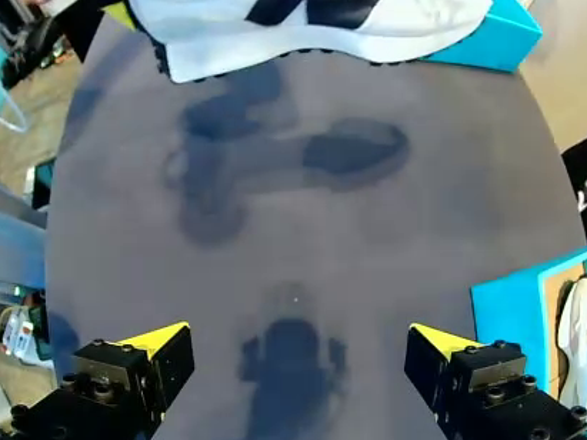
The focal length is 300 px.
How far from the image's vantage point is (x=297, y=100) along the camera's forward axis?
0.439m

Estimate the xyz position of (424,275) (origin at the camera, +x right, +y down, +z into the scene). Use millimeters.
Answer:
(175, 74, 371)

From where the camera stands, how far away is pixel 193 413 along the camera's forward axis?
12.53 inches

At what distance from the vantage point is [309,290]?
0.365 m

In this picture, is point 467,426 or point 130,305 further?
point 130,305

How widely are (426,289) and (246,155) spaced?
308mm

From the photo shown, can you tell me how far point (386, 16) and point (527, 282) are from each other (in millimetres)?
289

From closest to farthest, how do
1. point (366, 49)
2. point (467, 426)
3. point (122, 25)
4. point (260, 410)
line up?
point (467, 426) → point (366, 49) → point (260, 410) → point (122, 25)

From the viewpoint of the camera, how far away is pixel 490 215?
15.53 inches

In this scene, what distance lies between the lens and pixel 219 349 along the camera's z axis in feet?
1.127

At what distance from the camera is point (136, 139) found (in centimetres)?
42.1

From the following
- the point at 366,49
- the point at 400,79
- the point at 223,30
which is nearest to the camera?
the point at 223,30

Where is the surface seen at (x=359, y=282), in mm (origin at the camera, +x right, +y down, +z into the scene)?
(83, 79, 369)

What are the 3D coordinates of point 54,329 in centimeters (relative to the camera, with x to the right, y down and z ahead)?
(-37.4, 17.0, 33.7)

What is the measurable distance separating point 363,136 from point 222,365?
37.1 cm

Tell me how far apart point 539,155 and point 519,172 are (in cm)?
8.9

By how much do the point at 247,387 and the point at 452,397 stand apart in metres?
0.318

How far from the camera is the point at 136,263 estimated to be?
370 mm

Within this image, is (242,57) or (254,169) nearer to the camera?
(242,57)

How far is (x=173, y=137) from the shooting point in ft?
1.381

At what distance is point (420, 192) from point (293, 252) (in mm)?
200

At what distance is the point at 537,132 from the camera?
443 mm

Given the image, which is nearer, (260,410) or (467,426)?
(467,426)
